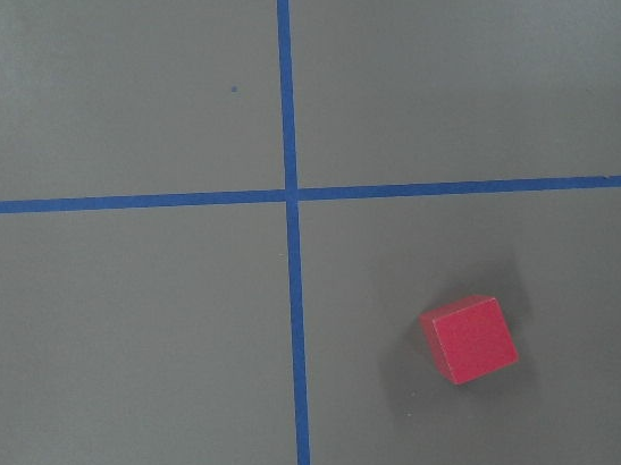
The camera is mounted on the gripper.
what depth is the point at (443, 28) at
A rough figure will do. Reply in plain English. Roughly 45 cm from the viewpoint.
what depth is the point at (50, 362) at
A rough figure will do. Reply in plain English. Roughly 42 cm from the viewpoint.
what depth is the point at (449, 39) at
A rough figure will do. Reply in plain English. Roughly 45 cm from the viewpoint.
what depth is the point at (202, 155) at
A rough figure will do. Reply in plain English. Roughly 43 cm from the viewpoint.
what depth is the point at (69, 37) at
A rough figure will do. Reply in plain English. Roughly 44 cm from the viewpoint.
